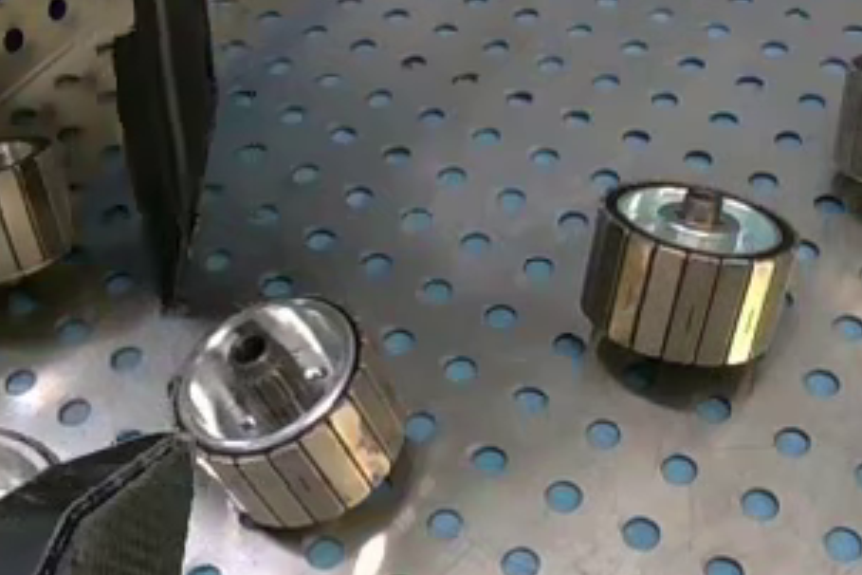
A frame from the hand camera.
How wide is the short shiny metal roller at pixel (x=692, y=263), for grasping purposes?

36mm

